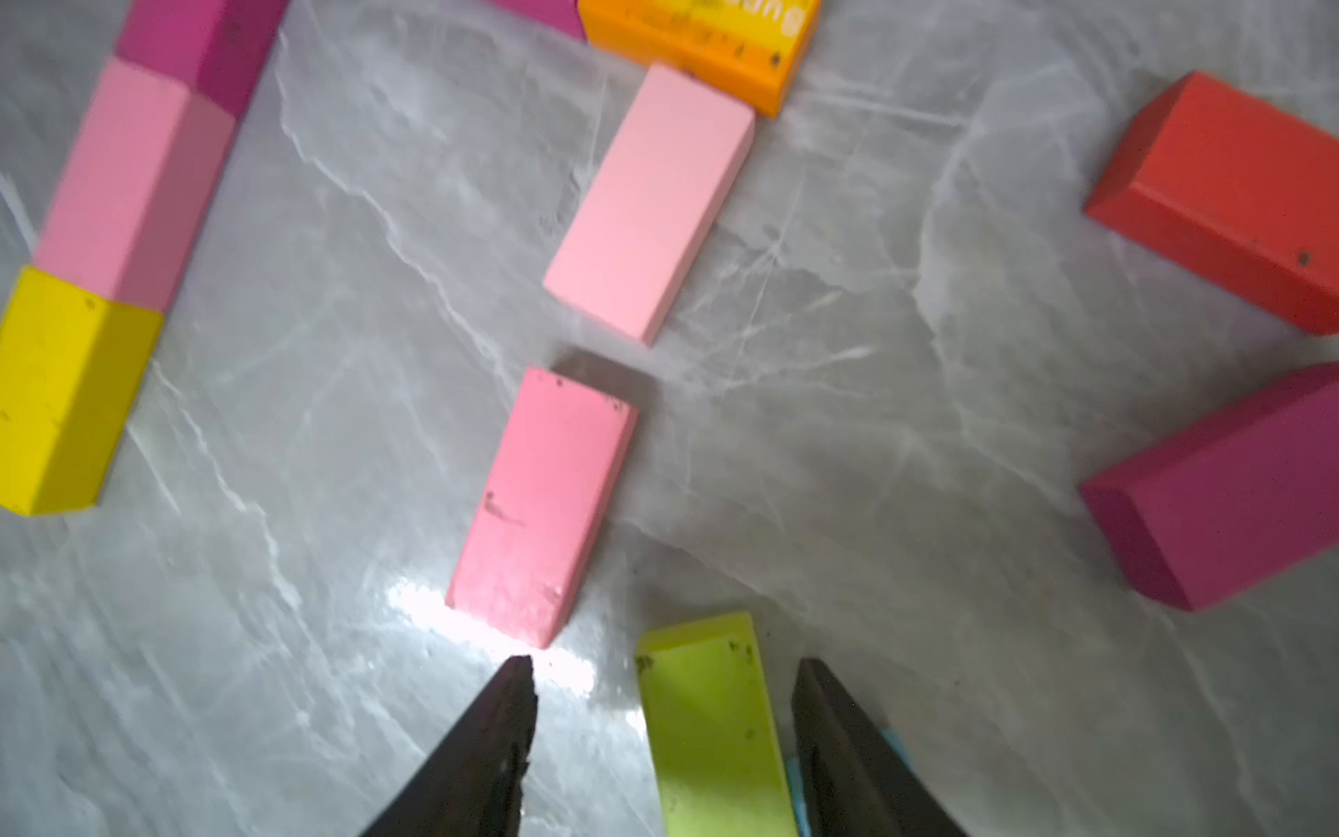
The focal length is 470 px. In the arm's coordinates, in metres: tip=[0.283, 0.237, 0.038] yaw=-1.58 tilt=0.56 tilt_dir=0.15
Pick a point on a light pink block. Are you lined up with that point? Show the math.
Light pink block: at (648, 199)
Where the gripper would land: (674, 653)
Error right in the picture ≈ -0.007 m
Error up in the picture ≈ 0.103 m
Picture right, in the arm's axes = (cos(yaw), sin(yaw)) = (cos(-1.58), sin(-1.58)) = (-0.009, -1.000)
Picture up, in the arm's axes = (-sin(yaw), cos(yaw)) = (1.000, -0.009)
Move = error right × picture right + error up × picture up = -0.007 × (-0.009, -1.000) + 0.103 × (1.000, -0.009) = (0.103, 0.006) m
Goal = tip + move = (0.283, 0.237) + (0.103, 0.006) = (0.386, 0.243) m
Length of the move = √(0.103² + 0.006²) = 0.103 m
Lined up (within 0.02 m)? 0.103 ≥ 0.02, so no
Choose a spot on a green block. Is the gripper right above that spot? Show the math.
Green block: at (713, 724)
Where the gripper would land: (674, 653)
Error right in the picture ≈ 0.009 m
Error up in the picture ≈ -0.014 m
Picture right, in the arm's axes = (cos(yaw), sin(yaw)) = (cos(-1.58), sin(-1.58)) = (-0.009, -1.000)
Picture up, in the arm's axes = (-sin(yaw), cos(yaw)) = (1.000, -0.009)
Move = error right × picture right + error up × picture up = 0.009 × (-0.009, -1.000) + (-0.014) × (1.000, -0.009) = (-0.014, -0.009) m
Goal = tip + move = (0.283, 0.237) + (-0.014, -0.009) = (0.269, 0.228) m
Length of the move = √((-0.014)² + (-0.009)²) = 0.017 m
Lined up (within 0.02 m)? 0.017 < 0.02, so yes
